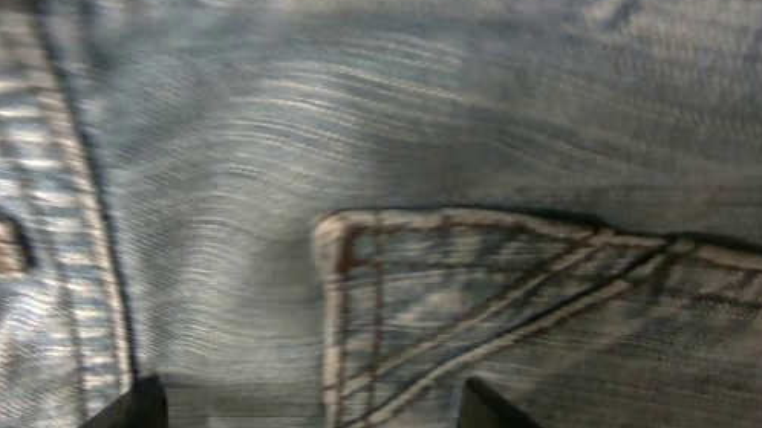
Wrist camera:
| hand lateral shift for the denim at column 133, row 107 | left 0.03 meters |
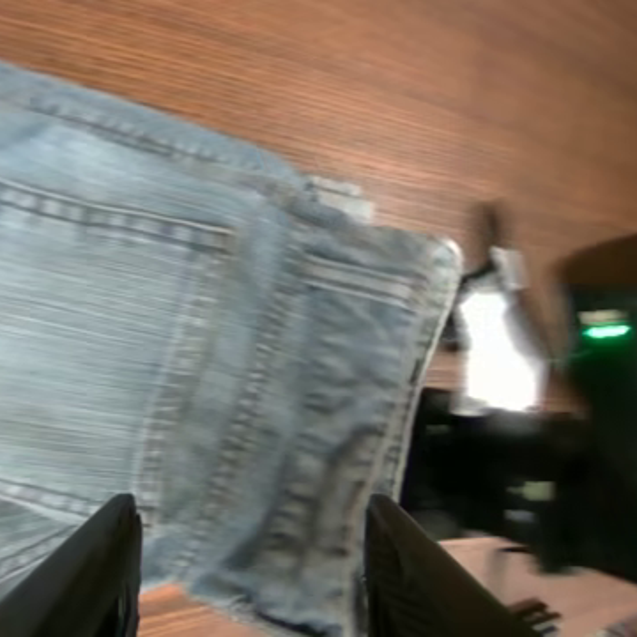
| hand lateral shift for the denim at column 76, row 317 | left 0.08 meters |
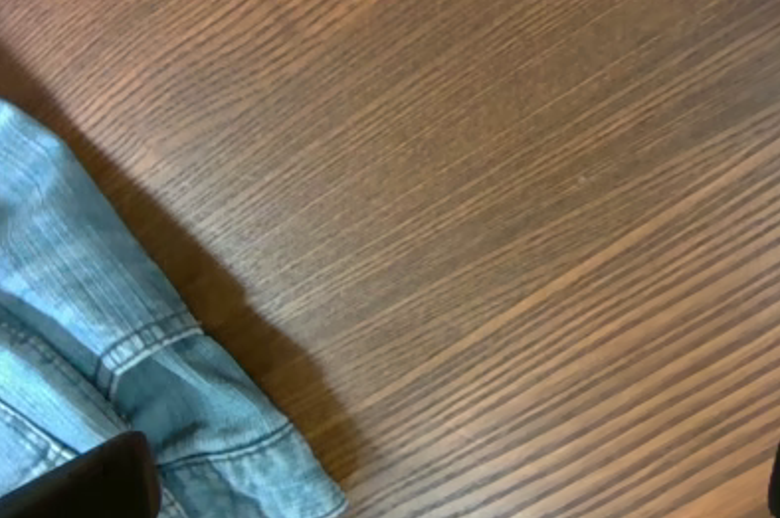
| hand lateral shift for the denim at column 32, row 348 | left 0.16 meters |
